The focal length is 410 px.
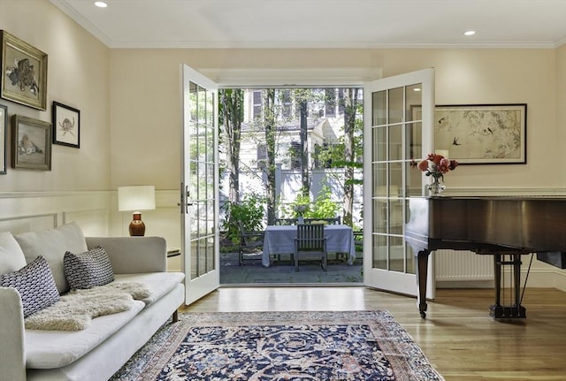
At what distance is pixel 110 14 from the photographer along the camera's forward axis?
12.6 feet

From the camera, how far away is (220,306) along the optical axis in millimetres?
4020

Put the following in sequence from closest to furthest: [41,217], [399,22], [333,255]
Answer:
[41,217] < [399,22] < [333,255]

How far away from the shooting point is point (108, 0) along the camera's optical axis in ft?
11.6

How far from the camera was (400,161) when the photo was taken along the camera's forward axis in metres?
4.40

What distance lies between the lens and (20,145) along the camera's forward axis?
120 inches

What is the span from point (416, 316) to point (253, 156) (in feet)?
17.8

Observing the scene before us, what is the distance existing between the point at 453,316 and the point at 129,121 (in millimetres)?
3888

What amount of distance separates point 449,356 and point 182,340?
190 centimetres

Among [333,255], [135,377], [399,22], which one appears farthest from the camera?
[333,255]

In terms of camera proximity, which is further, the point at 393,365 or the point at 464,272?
the point at 464,272

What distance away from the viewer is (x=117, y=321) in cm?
224

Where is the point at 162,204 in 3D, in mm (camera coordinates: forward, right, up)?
(4590, -1358, -159)

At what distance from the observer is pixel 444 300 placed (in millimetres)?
4145

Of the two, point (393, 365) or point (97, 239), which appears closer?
point (393, 365)

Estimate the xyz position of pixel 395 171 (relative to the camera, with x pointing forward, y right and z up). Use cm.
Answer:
(445, 123, 20)

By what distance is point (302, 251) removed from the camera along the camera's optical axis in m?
6.15

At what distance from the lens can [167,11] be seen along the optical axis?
12.4 feet

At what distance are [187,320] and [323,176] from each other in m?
5.27

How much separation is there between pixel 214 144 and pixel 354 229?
162 inches

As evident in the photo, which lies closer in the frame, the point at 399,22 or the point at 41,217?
the point at 41,217

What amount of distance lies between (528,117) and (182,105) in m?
3.82

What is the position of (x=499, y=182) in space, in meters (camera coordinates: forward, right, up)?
(4.62, 2.45, 0.09)
